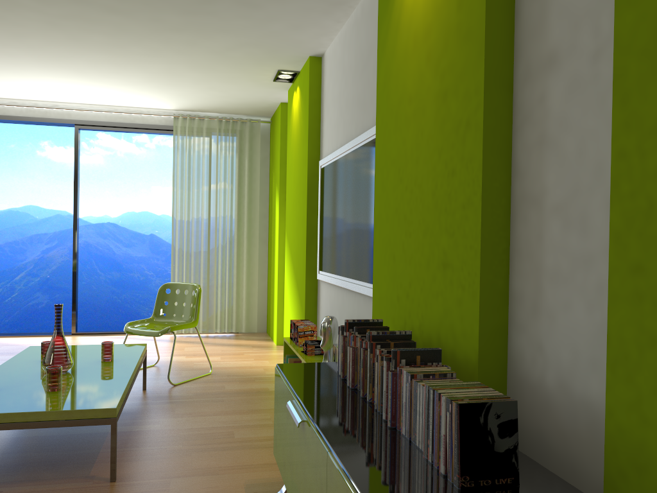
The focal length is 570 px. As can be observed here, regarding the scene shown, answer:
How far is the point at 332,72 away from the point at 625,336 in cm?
347

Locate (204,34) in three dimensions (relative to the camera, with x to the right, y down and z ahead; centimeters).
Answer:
(-91, -155, 417)

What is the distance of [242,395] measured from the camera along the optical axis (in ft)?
13.7

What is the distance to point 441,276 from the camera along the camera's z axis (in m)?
2.06

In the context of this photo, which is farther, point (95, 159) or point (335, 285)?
point (95, 159)

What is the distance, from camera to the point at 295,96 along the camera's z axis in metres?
5.24

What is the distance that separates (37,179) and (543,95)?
12266 millimetres

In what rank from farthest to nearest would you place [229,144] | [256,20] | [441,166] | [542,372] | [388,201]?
[229,144]
[256,20]
[388,201]
[441,166]
[542,372]

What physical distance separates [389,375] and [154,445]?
195 cm

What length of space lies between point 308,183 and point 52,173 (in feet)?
30.7

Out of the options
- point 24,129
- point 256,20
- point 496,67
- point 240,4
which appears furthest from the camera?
point 24,129

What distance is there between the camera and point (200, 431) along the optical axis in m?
3.38

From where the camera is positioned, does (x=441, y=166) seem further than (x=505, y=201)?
Yes

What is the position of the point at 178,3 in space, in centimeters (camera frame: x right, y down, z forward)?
(-96, -155, 362)

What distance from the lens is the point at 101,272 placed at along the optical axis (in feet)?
40.7

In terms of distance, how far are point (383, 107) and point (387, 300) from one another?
0.93 meters

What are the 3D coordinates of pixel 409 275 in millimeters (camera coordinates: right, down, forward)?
(336, 119, 2375)

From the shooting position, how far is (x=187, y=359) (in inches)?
213

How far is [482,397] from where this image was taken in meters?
1.37

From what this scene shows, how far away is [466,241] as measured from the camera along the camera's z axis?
1.88 meters

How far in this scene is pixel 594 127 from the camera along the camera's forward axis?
143cm

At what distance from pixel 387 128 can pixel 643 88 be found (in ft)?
5.22

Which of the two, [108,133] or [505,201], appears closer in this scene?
[505,201]
